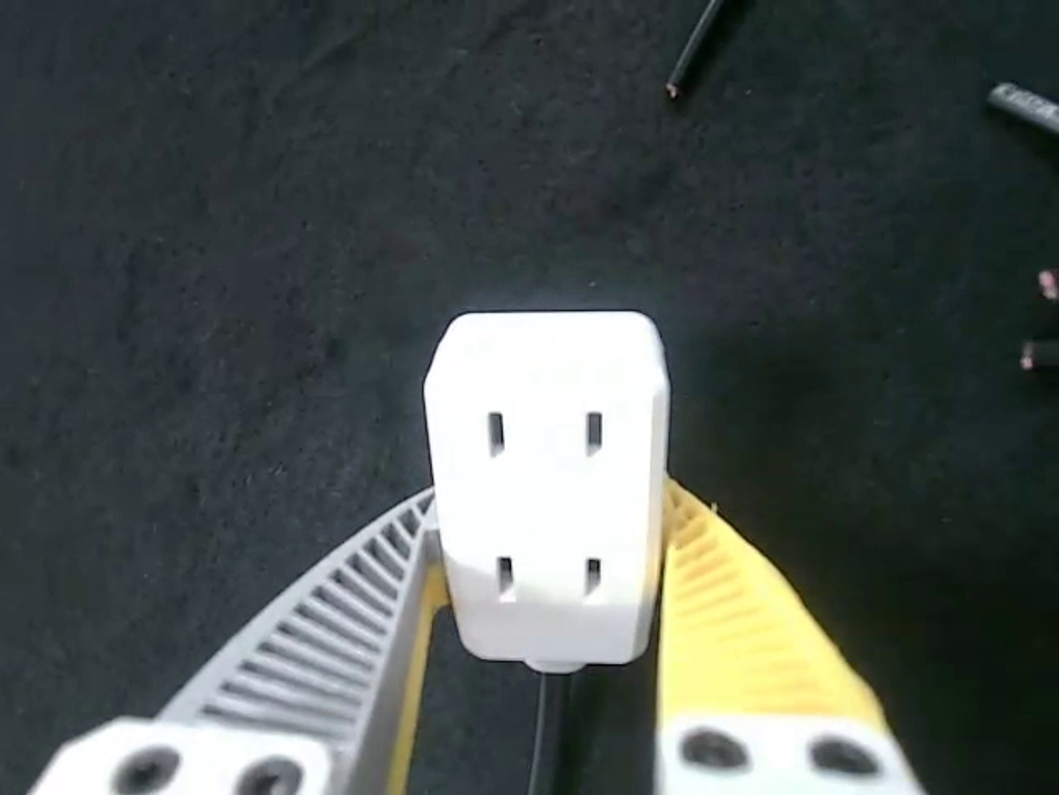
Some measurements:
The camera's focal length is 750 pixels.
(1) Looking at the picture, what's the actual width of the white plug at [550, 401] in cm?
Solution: 3.0 centimetres
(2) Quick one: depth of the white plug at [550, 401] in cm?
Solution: 9.3 centimetres
